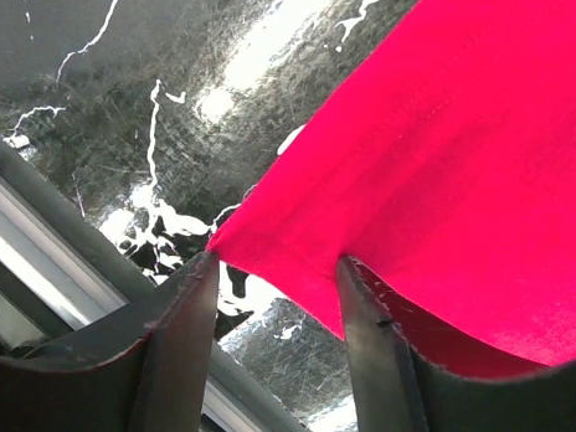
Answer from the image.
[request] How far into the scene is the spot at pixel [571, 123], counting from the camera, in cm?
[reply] The spot at pixel [571, 123] sits about 11.3 centimetres away.
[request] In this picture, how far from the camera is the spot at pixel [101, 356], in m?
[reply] Close to 0.073 metres.
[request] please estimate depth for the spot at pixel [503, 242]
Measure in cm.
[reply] Looks like 13.0 centimetres.
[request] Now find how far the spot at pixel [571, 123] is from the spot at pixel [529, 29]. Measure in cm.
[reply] 2.4 centimetres
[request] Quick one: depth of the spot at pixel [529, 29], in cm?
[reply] It's roughly 10.6 centimetres from the lens.
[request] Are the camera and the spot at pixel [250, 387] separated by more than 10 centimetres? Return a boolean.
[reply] True
